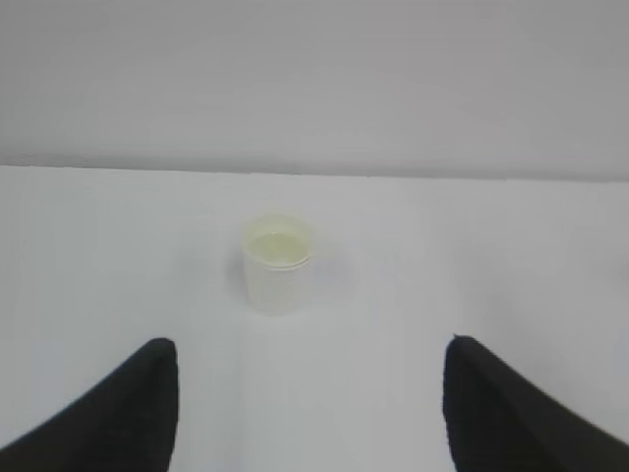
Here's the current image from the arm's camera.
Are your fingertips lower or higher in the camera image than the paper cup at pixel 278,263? In the camera image, the fingertips appear lower than the paper cup at pixel 278,263.
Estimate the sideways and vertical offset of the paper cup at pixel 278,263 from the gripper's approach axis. You'd move 26mm left and 115mm down.
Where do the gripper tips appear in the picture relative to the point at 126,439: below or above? In the picture, the gripper tips are above the point at 126,439.
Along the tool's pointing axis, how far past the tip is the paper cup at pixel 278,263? I'd say 324mm.
